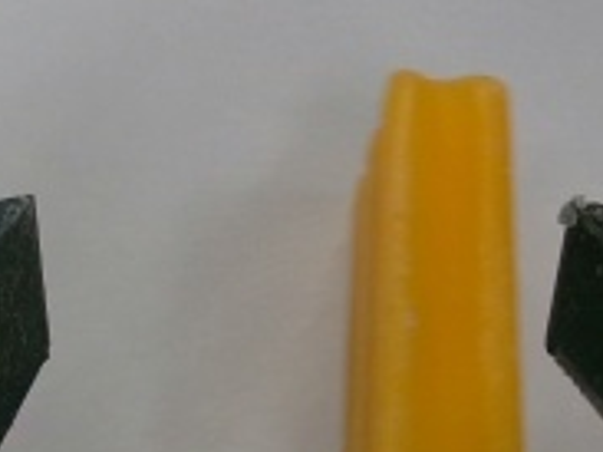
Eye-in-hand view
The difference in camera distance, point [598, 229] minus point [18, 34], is -15.4 cm.
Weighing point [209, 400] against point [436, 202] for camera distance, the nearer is point [436, 202].
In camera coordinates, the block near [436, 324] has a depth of 15.0 cm.
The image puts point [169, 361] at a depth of 21.0 cm.
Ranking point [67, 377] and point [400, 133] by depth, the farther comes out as point [67, 377].
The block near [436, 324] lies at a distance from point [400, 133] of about 4.7 cm.
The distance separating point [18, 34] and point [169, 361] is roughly 13.3 cm.
